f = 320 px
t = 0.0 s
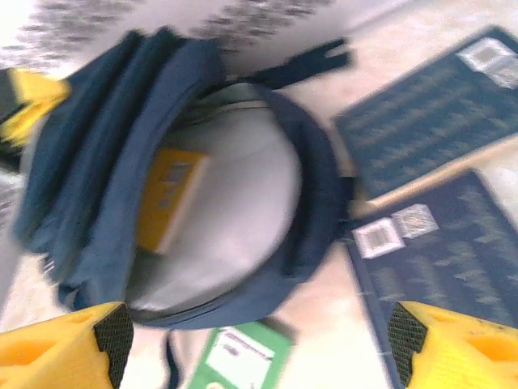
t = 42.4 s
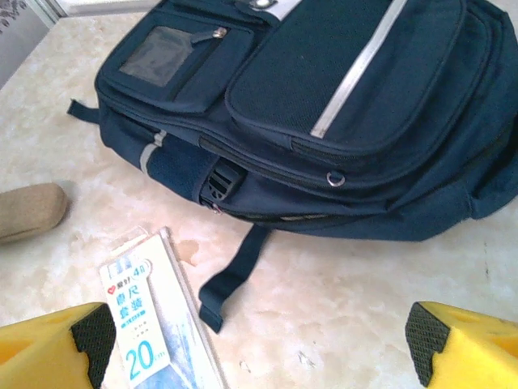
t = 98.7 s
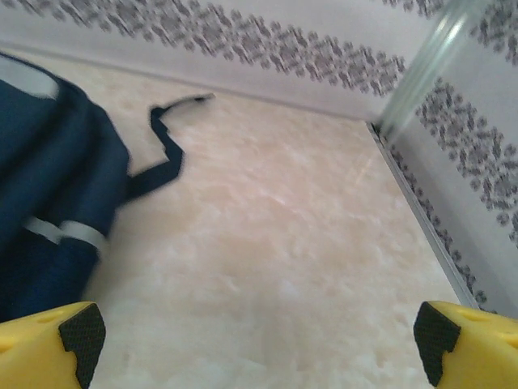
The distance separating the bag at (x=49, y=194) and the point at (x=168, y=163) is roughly 0.14 m.
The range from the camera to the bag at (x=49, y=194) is 0.20 m.
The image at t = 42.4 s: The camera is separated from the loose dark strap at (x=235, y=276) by 0.30 m.
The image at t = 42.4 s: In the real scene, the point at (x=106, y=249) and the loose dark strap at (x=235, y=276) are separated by 0.16 m, point to point.
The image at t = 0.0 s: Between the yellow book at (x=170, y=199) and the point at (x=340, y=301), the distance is 0.23 m.
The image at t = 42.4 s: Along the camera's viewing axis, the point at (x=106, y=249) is 0.36 m out.
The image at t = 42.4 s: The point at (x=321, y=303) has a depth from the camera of 0.28 m.
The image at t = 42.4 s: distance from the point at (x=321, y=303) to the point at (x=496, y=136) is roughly 0.19 m
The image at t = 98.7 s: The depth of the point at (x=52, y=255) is 0.18 m.
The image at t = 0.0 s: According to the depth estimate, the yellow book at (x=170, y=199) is 0.40 m from the camera.
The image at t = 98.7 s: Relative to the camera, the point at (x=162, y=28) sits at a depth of 0.46 m.
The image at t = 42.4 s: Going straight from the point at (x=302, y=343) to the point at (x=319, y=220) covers 0.10 m.
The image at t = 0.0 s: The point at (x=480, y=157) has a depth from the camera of 0.28 m.
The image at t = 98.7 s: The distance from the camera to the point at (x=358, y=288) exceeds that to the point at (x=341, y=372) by 0.06 m.
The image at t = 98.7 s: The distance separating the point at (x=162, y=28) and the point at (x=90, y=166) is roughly 0.32 m.
